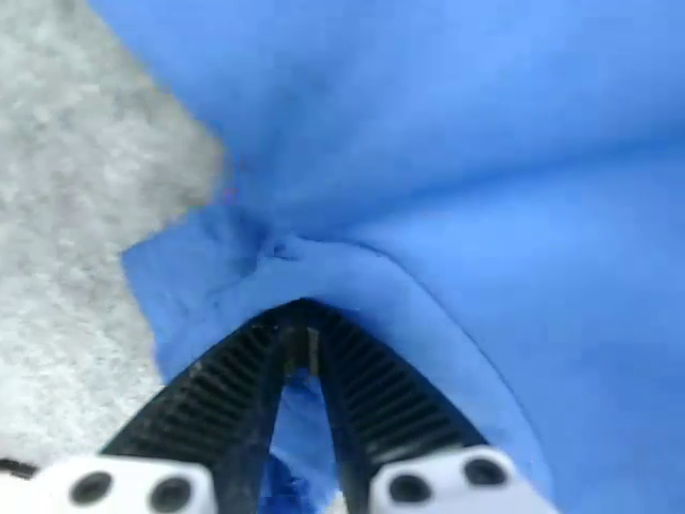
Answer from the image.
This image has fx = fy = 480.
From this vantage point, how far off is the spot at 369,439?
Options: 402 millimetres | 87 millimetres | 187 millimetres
87 millimetres
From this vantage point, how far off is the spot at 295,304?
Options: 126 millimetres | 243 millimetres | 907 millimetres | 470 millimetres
126 millimetres
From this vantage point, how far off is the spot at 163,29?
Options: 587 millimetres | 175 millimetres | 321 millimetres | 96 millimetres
96 millimetres
